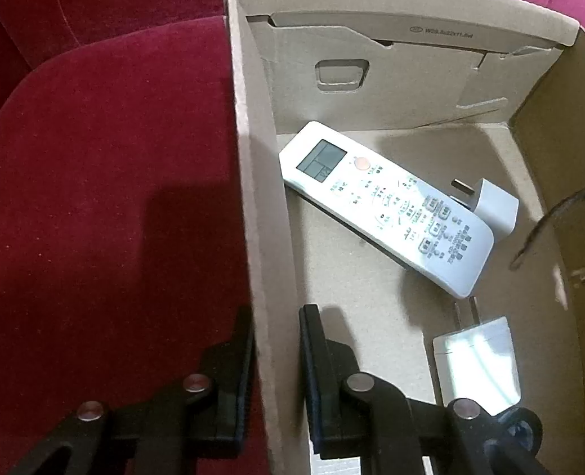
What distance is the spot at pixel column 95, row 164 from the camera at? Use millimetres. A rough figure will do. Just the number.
210
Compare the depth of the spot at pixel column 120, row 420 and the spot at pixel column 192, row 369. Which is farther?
spot at pixel column 192, row 369
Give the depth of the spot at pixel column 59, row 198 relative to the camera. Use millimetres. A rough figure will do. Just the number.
200
